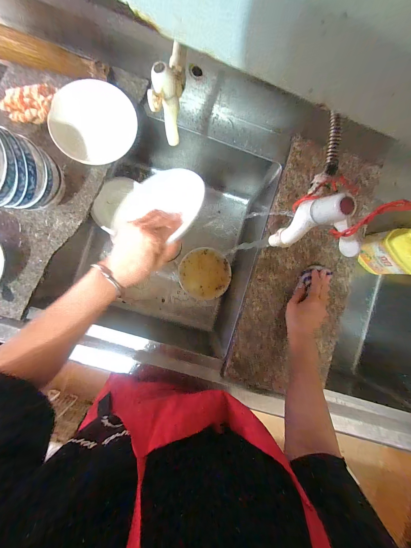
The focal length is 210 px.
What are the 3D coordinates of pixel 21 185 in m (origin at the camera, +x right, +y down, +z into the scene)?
(-0.286, -0.138, 0.329)

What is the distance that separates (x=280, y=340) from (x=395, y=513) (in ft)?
4.613

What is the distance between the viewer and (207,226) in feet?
2.373

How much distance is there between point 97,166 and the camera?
456mm

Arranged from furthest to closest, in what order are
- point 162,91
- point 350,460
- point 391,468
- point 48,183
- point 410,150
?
point 350,460
point 391,468
point 410,150
point 48,183
point 162,91

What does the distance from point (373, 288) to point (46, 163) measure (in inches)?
36.55

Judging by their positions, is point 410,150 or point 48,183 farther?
point 410,150

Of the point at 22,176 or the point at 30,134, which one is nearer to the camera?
the point at 22,176

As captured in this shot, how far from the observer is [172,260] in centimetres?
72.3

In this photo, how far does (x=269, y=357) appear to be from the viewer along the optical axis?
47.9 centimetres

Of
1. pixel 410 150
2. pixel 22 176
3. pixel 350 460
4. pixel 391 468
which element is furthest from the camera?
pixel 350 460

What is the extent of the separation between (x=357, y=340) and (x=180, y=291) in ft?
2.051

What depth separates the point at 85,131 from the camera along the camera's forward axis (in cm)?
45.3

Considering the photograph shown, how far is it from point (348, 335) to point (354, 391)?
178 millimetres

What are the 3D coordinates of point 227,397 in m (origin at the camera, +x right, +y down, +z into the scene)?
(0.028, 0.160, 0.275)

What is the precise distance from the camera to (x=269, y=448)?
0.235m

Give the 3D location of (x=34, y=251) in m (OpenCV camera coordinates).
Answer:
(-0.358, -0.048, 0.444)

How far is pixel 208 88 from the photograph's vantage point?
47.1cm

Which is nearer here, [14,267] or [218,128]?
[14,267]

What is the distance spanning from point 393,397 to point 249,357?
1.571 ft

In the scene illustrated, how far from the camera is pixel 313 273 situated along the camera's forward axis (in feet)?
1.543

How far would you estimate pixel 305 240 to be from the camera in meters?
0.487

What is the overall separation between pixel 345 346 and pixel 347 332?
52 millimetres
